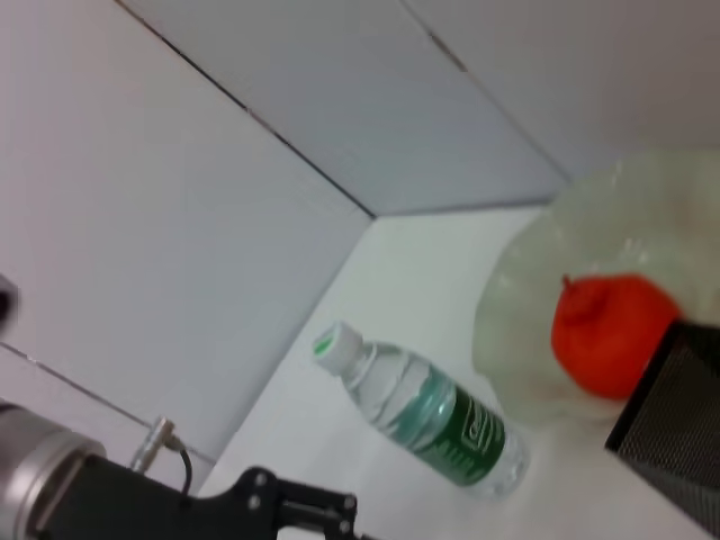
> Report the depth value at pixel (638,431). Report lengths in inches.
about 13 inches
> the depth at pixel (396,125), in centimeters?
about 71 centimeters
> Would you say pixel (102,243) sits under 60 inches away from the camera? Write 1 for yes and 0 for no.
1
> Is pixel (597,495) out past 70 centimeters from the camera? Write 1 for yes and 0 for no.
0
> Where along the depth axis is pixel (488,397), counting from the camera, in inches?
about 22 inches
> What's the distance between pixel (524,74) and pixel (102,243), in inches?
about 21 inches
